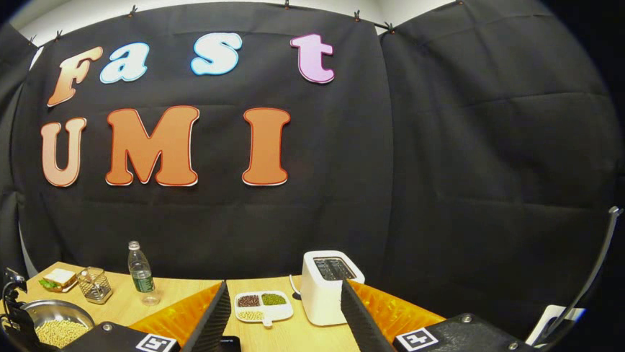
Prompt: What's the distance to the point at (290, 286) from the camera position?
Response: About 630 mm

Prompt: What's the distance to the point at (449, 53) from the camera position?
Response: About 657 mm

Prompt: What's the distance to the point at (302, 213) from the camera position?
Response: About 796 mm

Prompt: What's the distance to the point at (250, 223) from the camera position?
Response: About 733 mm

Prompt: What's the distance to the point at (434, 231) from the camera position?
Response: About 719 mm

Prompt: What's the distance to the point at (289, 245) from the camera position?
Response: About 782 mm

